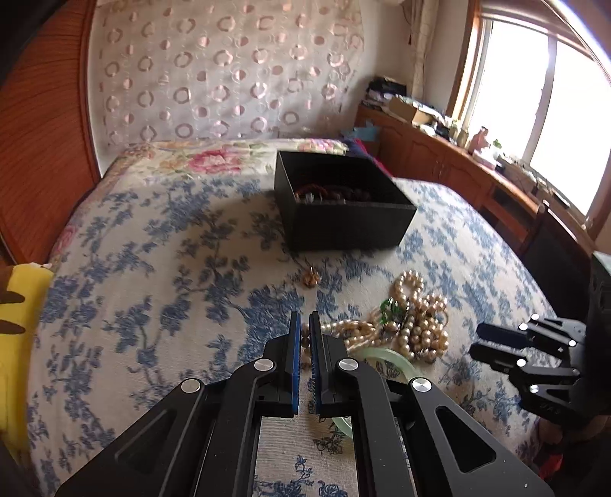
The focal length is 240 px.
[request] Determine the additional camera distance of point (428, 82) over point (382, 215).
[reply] That's about 123.4 cm.
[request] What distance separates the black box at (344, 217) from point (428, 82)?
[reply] They're about 226.8 cm apart.
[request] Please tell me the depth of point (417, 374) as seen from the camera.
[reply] It's 15.1 cm away.
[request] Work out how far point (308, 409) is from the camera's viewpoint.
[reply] It's about 12.8 cm away.
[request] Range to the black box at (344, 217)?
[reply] That's 20.4 cm.
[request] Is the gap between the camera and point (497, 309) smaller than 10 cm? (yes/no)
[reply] no
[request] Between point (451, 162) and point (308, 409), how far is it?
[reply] roughly 156.9 cm
